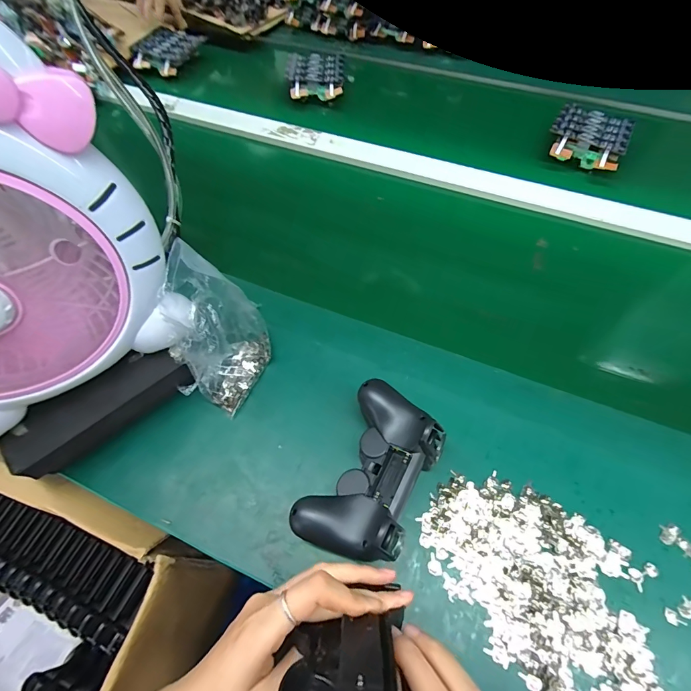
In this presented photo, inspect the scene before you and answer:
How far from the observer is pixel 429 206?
2.664ft

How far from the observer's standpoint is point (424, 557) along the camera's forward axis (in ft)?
1.102

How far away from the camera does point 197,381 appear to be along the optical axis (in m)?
0.376

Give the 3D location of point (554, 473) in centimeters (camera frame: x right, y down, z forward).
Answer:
(20.9, 12.8, 37.6)

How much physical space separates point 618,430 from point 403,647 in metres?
0.322

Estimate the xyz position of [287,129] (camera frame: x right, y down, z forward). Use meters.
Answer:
(-0.106, -0.396, 0.687)

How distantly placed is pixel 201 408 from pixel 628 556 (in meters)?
0.432

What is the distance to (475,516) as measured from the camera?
349 mm

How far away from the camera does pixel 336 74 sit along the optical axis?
754 mm

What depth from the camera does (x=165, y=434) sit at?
0.392m

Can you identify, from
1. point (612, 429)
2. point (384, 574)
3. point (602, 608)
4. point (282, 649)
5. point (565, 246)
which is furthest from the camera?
point (565, 246)

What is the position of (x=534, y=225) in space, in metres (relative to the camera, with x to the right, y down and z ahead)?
(0.416, -0.265, 0.824)

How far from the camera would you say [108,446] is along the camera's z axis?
380 millimetres

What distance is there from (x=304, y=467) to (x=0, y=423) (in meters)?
0.269

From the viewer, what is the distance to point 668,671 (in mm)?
296

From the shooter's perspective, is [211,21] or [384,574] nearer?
[384,574]

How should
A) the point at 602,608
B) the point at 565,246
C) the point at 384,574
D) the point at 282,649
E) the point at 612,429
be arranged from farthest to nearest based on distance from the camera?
the point at 565,246 → the point at 612,429 → the point at 602,608 → the point at 384,574 → the point at 282,649

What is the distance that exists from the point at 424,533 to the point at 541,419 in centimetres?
17.7

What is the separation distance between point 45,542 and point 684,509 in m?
0.750

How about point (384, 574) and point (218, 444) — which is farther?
point (218, 444)

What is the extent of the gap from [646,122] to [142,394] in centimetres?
109.6

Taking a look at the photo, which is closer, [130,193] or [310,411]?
[130,193]

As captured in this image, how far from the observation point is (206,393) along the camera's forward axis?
391 millimetres
